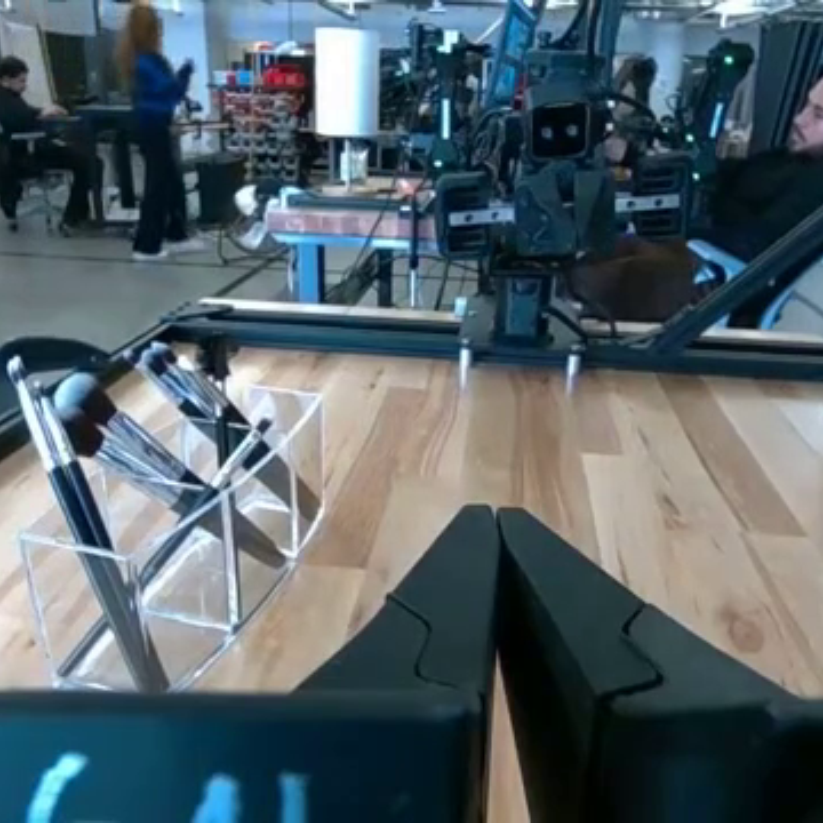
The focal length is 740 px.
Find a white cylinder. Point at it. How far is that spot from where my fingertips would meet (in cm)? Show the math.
Where the fingertips would meet: at (506, 548), depth ≈ 11.0 cm
White cylinder: at (348, 46), depth ≈ 174.4 cm
Forward = object depth − fingertip depth = 174.4 − 11.0 = 163.4 cm
Right of the fingertips ≈ -22.0 cm
Down from the fingertips ≈ -89.8 cm
Straight-line distance = √(forward² + right² + down²) = √(163.4² + (-22.0)² + (-89.8)²) = 187.7 cm
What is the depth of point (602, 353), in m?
0.739
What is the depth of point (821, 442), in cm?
59.0
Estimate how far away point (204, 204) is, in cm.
491.9
